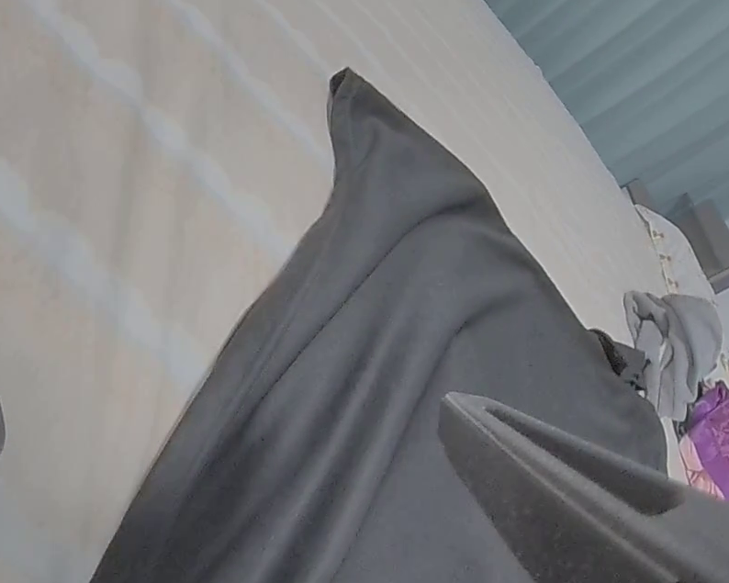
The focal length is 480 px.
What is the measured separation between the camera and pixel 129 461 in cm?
13.7

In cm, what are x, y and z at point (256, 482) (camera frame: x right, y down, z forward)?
(-3.5, 6.9, 16.6)

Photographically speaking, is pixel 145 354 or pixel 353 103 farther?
pixel 353 103

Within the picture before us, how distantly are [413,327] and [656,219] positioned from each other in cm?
153.1

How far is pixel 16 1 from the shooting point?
137 millimetres

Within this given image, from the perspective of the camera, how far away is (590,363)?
48.8cm

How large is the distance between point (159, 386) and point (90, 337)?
0.029 metres

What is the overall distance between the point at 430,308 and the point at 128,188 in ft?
0.602

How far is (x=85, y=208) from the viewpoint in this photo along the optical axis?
14.6 cm

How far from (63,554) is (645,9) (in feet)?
5.988

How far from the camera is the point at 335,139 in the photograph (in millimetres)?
282

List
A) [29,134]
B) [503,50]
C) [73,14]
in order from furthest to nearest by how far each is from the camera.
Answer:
[503,50], [73,14], [29,134]

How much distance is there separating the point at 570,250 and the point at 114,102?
577 millimetres

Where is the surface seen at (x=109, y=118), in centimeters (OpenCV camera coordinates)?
(-10.1, -6.7, 16.3)

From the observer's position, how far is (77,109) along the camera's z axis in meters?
0.152

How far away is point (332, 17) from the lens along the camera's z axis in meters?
0.355

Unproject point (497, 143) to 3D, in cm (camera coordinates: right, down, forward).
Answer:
(16.0, -16.4, 54.9)

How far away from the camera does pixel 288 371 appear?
19.4 centimetres

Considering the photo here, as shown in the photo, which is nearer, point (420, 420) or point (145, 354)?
point (145, 354)

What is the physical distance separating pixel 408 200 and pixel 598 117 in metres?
1.637

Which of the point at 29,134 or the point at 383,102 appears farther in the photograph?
the point at 383,102

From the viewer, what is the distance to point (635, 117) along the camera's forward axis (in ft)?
5.233

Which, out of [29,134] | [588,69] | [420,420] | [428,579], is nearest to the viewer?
[29,134]
